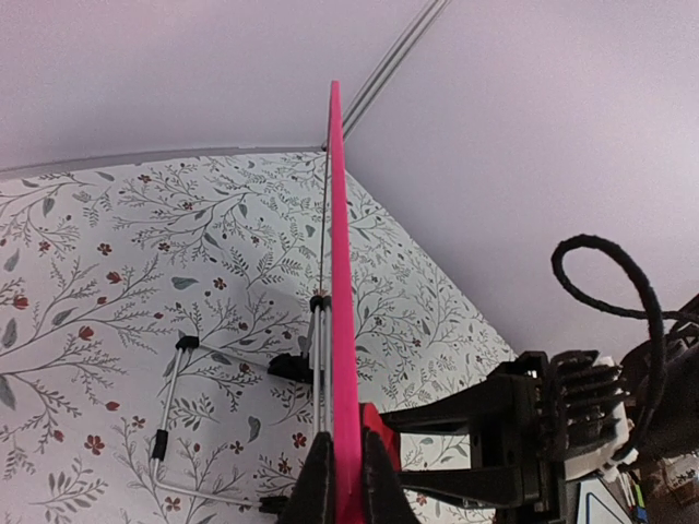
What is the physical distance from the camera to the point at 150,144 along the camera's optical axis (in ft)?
1.65

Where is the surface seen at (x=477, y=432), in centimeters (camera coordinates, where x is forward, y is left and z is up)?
(20.8, -8.3, -11.1)

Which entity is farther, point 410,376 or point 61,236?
point 410,376

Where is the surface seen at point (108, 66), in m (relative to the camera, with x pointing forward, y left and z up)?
(0.350, 0.290, 0.233)

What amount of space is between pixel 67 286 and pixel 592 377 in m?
0.41

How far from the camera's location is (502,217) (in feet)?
2.45

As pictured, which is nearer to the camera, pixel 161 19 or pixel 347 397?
pixel 347 397

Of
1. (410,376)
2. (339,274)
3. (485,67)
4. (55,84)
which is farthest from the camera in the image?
(485,67)

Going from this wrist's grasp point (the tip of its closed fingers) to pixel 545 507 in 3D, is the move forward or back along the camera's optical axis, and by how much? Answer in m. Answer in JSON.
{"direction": "forward", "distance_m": 0.046}

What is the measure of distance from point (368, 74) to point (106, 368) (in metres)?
0.78

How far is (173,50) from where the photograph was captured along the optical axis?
405 mm

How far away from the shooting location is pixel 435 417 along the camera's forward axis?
0.18 meters

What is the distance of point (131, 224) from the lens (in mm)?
398

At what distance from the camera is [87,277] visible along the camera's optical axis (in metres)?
0.32

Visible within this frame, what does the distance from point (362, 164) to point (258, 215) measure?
0.42 m

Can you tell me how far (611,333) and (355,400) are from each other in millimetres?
818

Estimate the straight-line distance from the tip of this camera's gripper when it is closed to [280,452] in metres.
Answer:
0.28

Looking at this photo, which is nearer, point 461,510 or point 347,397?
point 347,397

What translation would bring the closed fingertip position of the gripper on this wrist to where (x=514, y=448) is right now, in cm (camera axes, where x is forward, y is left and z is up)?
(6.7, -8.6, -4.6)

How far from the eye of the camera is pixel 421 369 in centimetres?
52.8

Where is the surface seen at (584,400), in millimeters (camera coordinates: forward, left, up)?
(99, -78, -47)

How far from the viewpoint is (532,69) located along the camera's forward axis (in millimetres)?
635

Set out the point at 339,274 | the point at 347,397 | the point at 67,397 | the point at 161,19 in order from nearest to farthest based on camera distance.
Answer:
1. the point at 347,397
2. the point at 339,274
3. the point at 67,397
4. the point at 161,19

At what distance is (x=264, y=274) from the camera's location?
0.48 m

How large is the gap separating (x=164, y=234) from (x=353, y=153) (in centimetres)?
59.4

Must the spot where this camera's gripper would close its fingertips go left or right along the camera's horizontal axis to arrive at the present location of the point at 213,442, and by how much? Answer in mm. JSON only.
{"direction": "left", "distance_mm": 120}

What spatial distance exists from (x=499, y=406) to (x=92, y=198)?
469 mm
